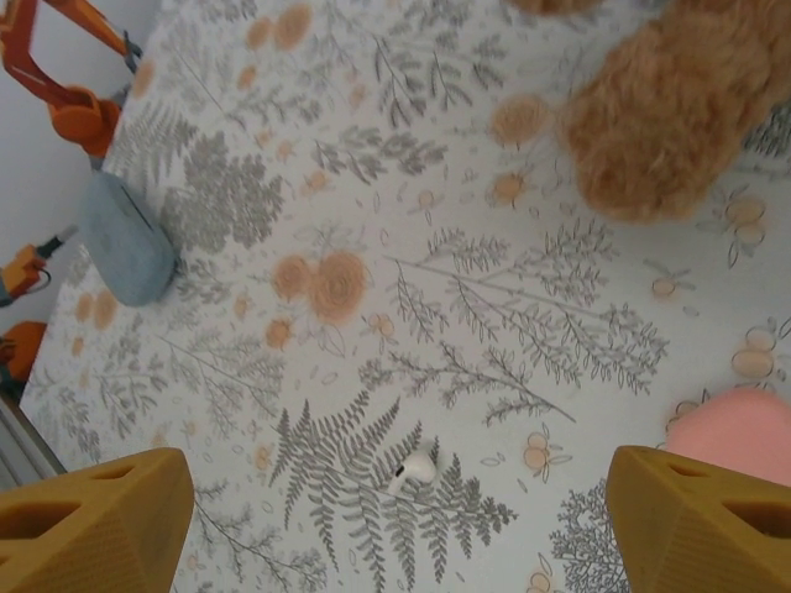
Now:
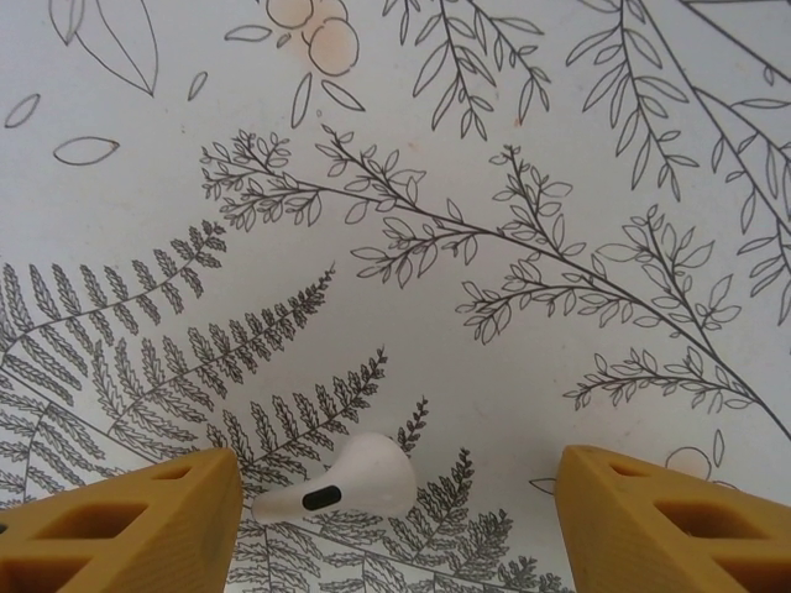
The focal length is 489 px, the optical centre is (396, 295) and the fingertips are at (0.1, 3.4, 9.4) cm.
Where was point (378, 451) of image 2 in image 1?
[418, 454]
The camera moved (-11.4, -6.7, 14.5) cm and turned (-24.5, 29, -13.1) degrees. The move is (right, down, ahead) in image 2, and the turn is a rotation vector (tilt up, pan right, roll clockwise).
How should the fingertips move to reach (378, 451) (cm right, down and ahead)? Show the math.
In image 1: (418, 454)
Lens distortion: small
With the camera's turn undone = (418, 454) rotated by (24.5, -29, 13.1) degrees = (140, 212)
Disparity in y = 212 − 451 = -239 px
Pixels from centre = 212 − 295 = -83 px
Depth = (focal length × move down − pixels from centre × move ahead) ÷ disparity = (489 × (-6.7) − (-83) × 14.5) ÷ (-239) = (-3276.3 − (-1203.5)) ÷ (-239) = -2072.8 ÷ (-239) = 8.7 cm
Right of the camera = (x − centre x) × depth ÷ focal length = (378 − 396) × 8.7 ÷ 489 = -0.3 cm
Down from the camera = (y − centre y) × depth ÷ focal length = (451 − 295) × 8.7 ÷ 489 = 2.8 cm
From the fingertips = (right, down, depth) − fingertips = (-0.3, 2.8, 8.7) − (0.1, 3.4, 9.4) = (-0.4, -0.6, -0.7) cm
Is that point where the fingertips would close? yes
